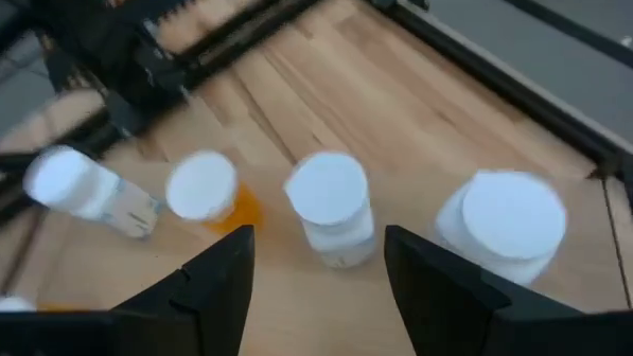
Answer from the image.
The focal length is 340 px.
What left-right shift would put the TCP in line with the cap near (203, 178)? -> Left by 6.5 cm.
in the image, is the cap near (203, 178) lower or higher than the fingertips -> Higher.
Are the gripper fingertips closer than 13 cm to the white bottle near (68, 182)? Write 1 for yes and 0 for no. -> 0
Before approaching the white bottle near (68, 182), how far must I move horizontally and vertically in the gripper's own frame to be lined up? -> Left by 15.1 cm, down by 2.2 cm.
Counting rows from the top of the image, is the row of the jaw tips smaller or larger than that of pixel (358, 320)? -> Smaller.
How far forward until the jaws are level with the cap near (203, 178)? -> 10.1 cm.
